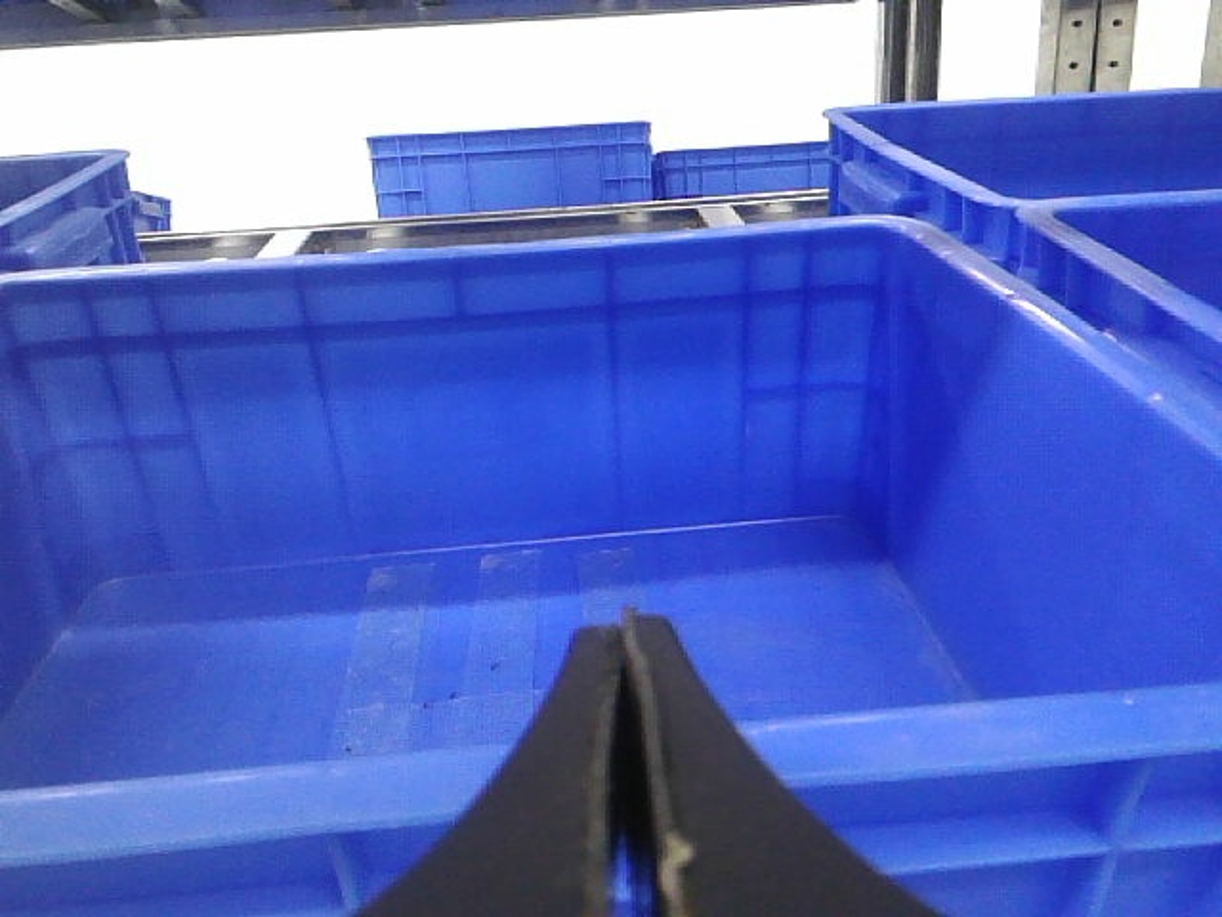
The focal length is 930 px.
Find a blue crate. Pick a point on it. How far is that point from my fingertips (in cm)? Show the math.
Where the fingertips would meet: at (624, 692), depth: about 11.7 cm
Blue crate: at (583, 163), depth: about 126.4 cm
Ahead = object depth - fingertip depth = 126.4 - 11.7 = 114.7 cm
Right of the fingertips: about -4.9 cm
Down from the fingertips: about -40.3 cm
Total distance = sqrt(ahead^2 + right^2 + down^2) = sqrt(114.7^2 + (-4.9)^2 + (-40.3)^2) = 121.7 cm
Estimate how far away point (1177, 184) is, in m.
0.720
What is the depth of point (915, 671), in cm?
38.0
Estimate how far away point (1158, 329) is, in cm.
33.1
